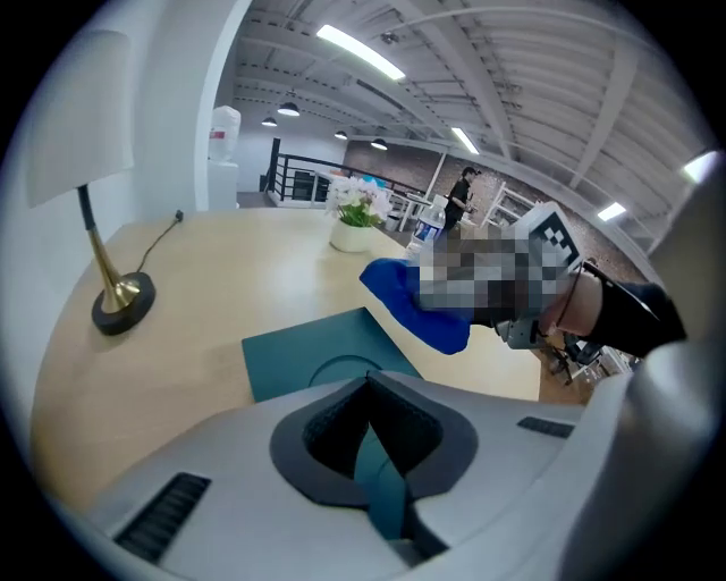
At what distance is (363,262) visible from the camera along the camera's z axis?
1.553 ft

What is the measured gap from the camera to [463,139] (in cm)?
264.9

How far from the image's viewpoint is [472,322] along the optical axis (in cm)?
19.4

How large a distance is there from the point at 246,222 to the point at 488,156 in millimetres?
5478

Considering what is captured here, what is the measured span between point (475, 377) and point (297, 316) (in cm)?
34.1

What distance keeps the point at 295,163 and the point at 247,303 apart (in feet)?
16.485

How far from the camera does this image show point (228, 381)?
6.17 inches

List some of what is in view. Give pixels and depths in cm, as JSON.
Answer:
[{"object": "tray", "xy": [305, 351], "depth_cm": 15.6}]

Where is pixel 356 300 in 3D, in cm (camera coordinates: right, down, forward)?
(-1.7, 2.8, 34.4)

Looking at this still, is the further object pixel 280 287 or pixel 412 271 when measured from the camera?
pixel 280 287

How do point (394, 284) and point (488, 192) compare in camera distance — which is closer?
point (394, 284)

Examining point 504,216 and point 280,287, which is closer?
point 280,287

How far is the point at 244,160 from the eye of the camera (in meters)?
3.373

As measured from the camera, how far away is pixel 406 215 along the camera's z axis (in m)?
3.538

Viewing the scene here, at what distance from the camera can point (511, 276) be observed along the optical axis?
13.9cm

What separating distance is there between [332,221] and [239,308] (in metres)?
0.520

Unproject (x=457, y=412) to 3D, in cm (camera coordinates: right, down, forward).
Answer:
(3.4, 4.7, 5.0)

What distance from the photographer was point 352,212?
1.394ft
